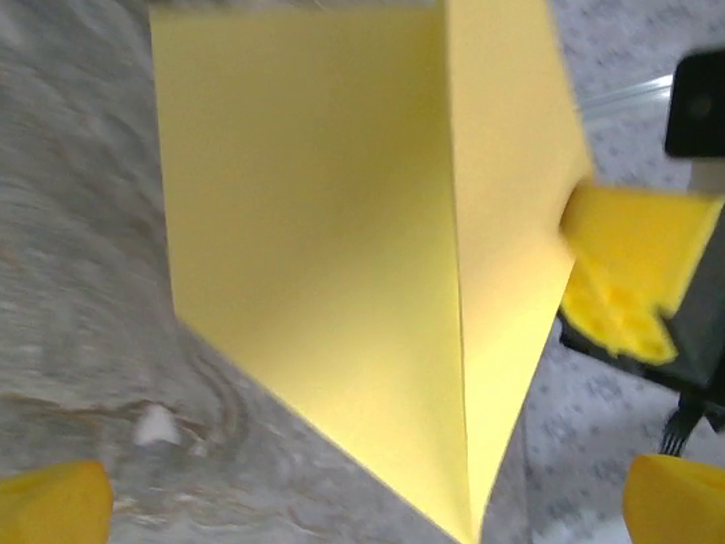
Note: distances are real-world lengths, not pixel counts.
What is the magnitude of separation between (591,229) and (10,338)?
0.652 feet

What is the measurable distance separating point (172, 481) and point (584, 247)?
202 millimetres

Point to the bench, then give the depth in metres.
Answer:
(28, 236), 0.197 metres

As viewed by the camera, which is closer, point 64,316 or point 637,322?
point 637,322

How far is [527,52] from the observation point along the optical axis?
12.9cm

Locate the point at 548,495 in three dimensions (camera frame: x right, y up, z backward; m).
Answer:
(0.265, -0.317, -0.736)

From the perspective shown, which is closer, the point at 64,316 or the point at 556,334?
the point at 64,316

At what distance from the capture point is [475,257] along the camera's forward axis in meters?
0.14

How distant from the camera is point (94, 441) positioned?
208 mm

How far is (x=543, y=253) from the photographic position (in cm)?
15.0

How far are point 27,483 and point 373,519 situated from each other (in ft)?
1.09

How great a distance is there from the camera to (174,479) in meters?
0.24

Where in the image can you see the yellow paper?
(323, 236)

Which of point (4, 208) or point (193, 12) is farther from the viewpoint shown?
point (193, 12)

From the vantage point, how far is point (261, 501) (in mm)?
282

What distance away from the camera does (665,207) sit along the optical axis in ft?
0.47

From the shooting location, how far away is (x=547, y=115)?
139 mm

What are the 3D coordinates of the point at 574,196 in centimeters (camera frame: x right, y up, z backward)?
(6.0, 2.1, -15.0)

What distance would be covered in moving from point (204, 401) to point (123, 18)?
0.19 m
